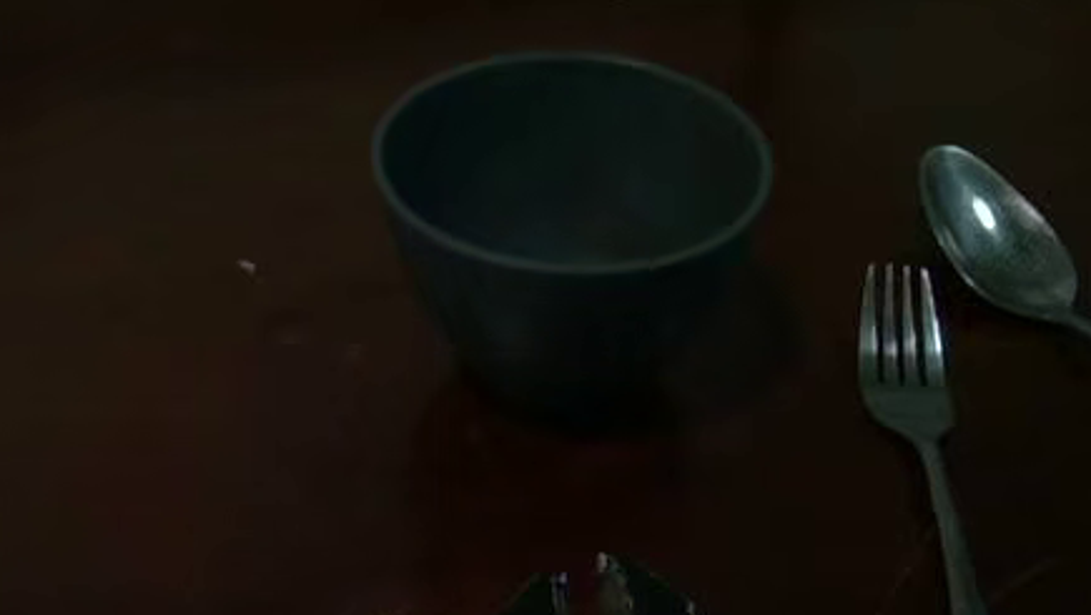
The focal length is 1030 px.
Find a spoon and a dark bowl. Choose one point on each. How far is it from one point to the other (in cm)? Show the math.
Spoon: at (994, 234), depth ≈ 33.9 cm
Dark bowl: at (575, 197), depth ≈ 30.8 cm
Offset in the image plane ≈ 14.1 cm
Depth offset = 33.9 - 30.8 = 3.1 cm
Distance = √(offset in the image plane² + depth offset²) = √(14.1² + 3.1²) = 14.4 cm
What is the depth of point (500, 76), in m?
0.289
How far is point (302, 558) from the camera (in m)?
0.262
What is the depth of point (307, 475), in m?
0.280
